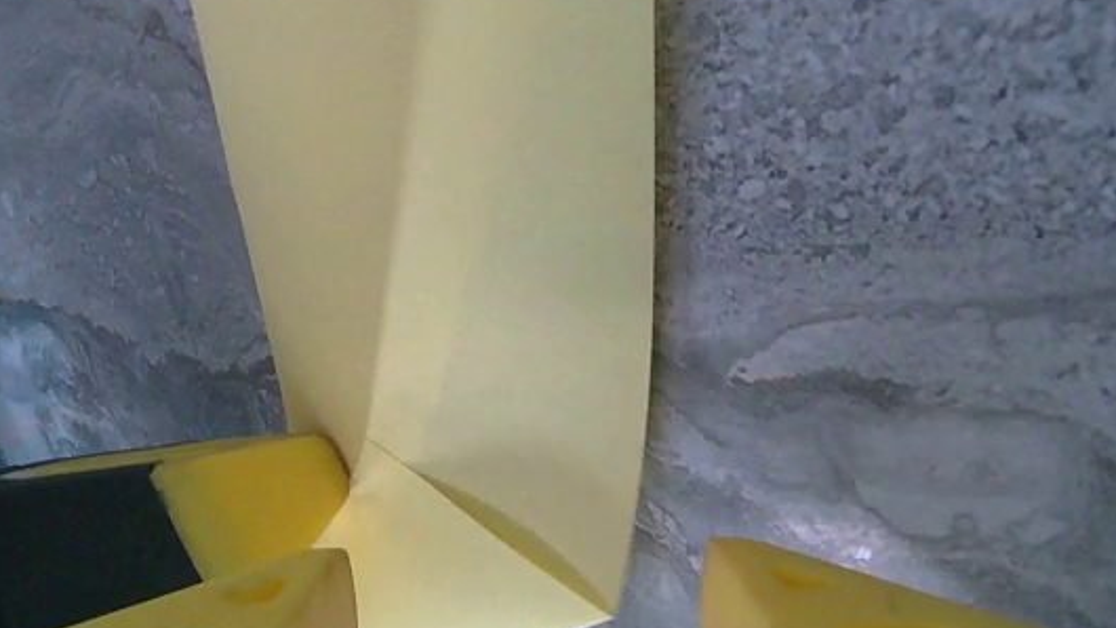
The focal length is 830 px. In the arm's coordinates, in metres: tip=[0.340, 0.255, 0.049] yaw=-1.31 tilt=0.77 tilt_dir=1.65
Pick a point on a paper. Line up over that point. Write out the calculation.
Paper: pixel (430, 55)
Spot straight below the gripper: (684, 473)
Error right in the picture ≈ -0.042 m
Error up in the picture ≈ 0.056 m
Picture right, in the arm's axes = (cos(yaw), sin(yaw)) = (cos(-1.31), sin(-1.31)) = (0.258, -0.966)
Picture up, in the arm's axes = (-sin(yaw), cos(yaw)) = (0.966, 0.258)
Move = error right × picture right + error up × picture up = -0.042 × (0.258, -0.966) + 0.056 × (0.966, 0.258) = (0.043, 0.055) m
Target = tip + move = (0.340, 0.255) + (0.043, 0.055) = (0.383, 0.310) m
Distance to move = √(0.043² + 0.055²) = 0.070 m
Lined up before the move (within 0.02 m)? 0.070 ≥ 0.02, so no
